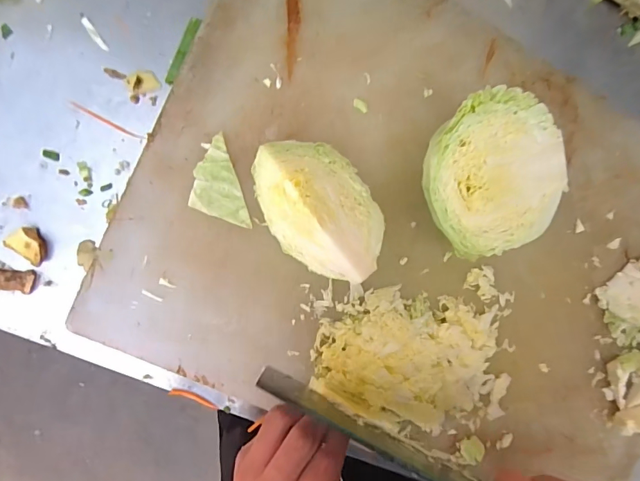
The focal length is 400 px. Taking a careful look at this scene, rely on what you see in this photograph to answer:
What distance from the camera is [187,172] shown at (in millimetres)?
322

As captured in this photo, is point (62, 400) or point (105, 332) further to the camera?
point (62, 400)

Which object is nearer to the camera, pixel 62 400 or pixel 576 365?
pixel 576 365

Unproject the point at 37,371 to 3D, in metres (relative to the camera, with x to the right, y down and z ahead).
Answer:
(-0.803, 0.372, 1.141)

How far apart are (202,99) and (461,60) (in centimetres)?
21.5

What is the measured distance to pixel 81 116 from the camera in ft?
1.043

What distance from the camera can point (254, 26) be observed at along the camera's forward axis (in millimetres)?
313

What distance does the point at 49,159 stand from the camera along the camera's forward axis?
12.57 inches

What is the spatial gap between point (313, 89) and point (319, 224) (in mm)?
122

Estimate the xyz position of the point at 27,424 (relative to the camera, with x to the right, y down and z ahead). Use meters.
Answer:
(-0.845, 0.529, 1.158)

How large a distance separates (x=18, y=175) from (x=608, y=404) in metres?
0.575

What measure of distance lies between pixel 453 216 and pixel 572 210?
15.4 centimetres

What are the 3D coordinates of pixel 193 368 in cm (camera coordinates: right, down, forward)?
(-10.9, 11.0, 34.6)

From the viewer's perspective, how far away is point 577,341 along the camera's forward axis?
390mm

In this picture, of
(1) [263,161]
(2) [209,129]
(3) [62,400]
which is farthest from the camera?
(3) [62,400]

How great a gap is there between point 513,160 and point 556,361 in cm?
21.7

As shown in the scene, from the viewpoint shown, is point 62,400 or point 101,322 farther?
point 62,400

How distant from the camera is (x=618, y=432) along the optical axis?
1.304 feet

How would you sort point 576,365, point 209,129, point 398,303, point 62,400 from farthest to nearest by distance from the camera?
point 62,400 > point 576,365 > point 398,303 > point 209,129

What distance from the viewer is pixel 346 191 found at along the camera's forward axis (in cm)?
29.7

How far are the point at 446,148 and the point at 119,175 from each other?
0.258m

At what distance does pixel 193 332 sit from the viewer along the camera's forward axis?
342 millimetres

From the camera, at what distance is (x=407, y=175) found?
0.348 metres
